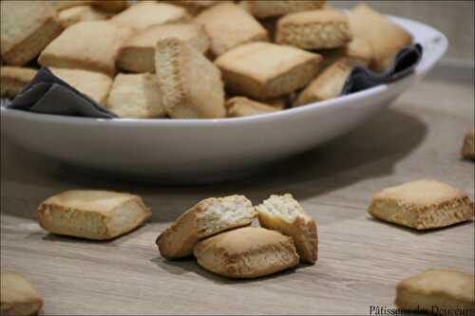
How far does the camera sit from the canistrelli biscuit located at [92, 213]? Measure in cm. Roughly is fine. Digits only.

61

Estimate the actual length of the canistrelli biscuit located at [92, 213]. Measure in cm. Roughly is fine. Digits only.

5

